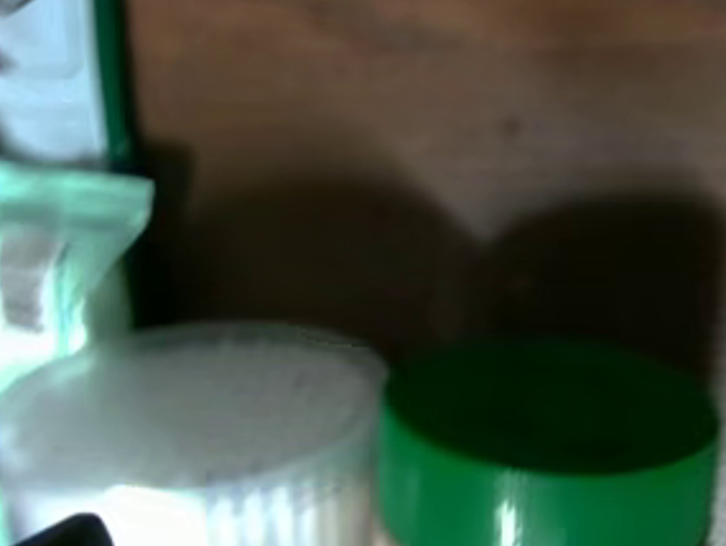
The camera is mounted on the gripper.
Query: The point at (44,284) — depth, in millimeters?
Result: 210 mm
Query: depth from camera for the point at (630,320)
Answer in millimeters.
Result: 179 mm
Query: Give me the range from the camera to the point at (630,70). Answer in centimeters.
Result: 16.6 cm
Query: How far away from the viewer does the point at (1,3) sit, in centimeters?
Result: 21.6 cm
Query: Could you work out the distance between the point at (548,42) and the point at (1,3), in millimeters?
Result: 131 mm
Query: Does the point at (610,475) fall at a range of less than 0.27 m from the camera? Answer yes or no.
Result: yes
